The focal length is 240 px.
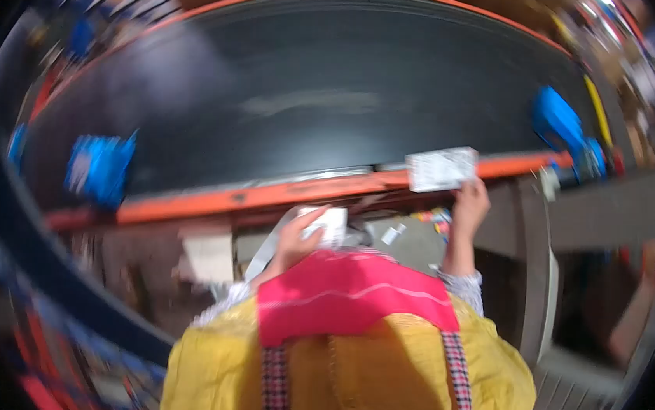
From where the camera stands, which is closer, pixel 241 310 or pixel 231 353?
pixel 231 353

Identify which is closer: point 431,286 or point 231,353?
point 231,353

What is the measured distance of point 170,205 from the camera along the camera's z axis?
565mm

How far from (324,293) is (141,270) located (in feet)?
6.057

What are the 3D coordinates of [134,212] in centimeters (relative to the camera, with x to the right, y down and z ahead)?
(-59.9, 3.5, 56.4)

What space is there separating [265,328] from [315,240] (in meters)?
0.194

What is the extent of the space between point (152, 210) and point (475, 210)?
80.3cm

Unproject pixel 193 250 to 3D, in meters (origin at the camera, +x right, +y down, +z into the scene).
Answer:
(-0.781, 0.275, 1.222)

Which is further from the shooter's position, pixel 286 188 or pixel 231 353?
pixel 286 188

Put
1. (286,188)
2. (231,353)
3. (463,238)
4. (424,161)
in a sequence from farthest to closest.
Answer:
(286,188) > (424,161) > (463,238) > (231,353)

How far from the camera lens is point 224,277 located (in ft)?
4.019

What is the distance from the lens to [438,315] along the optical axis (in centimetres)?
23.7

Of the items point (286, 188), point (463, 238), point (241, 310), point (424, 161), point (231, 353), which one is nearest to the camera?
point (231, 353)

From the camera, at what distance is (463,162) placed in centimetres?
39.7

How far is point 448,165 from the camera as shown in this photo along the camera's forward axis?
1.333 feet

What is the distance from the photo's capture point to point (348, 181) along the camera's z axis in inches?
23.88

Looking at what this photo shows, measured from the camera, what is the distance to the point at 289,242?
0.368 m

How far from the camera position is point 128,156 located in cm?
55.1

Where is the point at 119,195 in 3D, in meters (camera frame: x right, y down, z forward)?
(-0.649, -0.015, 0.533)

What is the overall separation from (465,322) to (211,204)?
0.595 m

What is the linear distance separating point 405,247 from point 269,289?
3.923 feet

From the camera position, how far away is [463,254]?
1.233 feet

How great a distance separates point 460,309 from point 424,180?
258 mm
